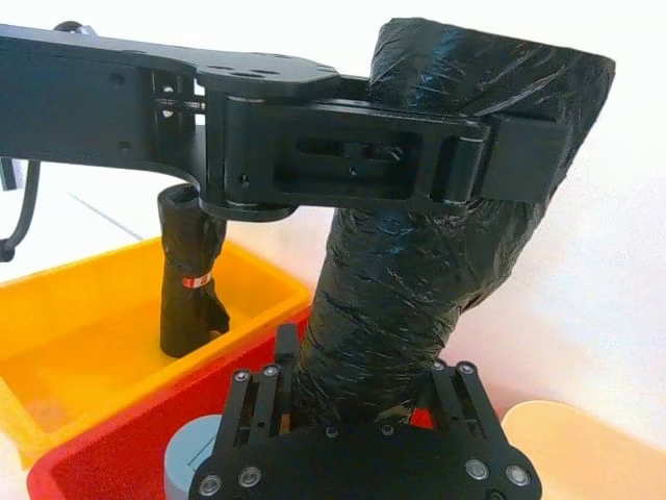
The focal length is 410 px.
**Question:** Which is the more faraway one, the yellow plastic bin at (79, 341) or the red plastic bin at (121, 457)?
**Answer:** the yellow plastic bin

